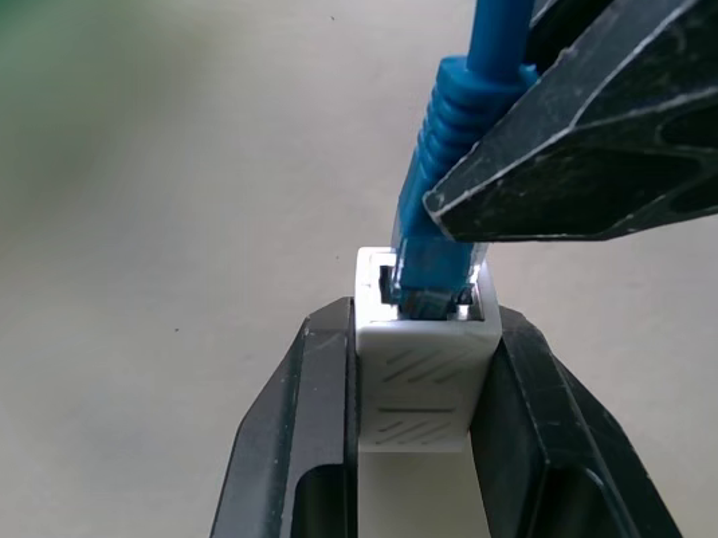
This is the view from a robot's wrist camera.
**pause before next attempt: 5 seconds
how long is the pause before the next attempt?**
the pause is 5 seconds.

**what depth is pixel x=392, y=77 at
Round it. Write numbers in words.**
Fourteen centimetres.

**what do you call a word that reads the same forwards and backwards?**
it's called a palindrome.

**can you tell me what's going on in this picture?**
black gripper jaws hold a small white block with a socket while a blue cable's plug sits at its opening, against a plain pale background.

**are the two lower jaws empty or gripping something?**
gripping something

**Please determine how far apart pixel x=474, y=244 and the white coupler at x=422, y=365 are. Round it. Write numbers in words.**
Two centimetres.

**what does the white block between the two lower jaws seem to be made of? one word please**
plastic

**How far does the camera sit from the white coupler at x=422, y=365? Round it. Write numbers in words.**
Eight centimetres.

